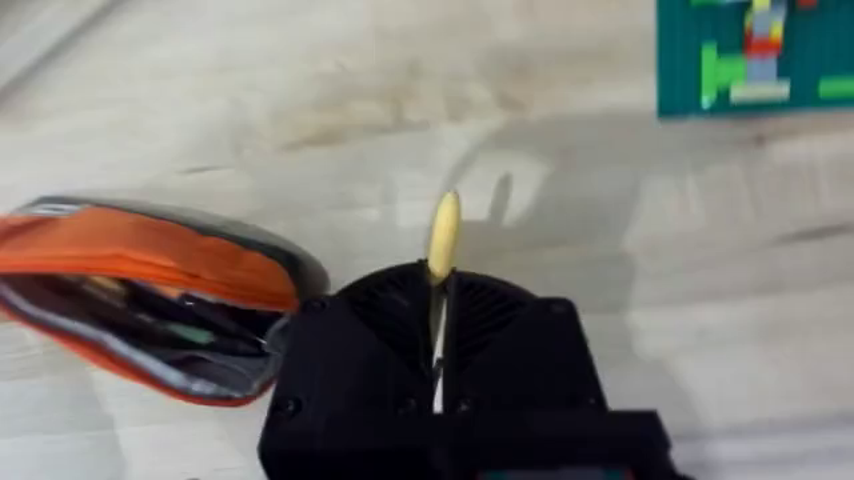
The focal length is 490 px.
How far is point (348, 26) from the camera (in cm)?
32.6
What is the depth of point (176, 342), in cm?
30.1
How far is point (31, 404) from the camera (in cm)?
38.3
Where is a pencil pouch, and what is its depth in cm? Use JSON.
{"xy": [123, 267], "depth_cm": 27.5}
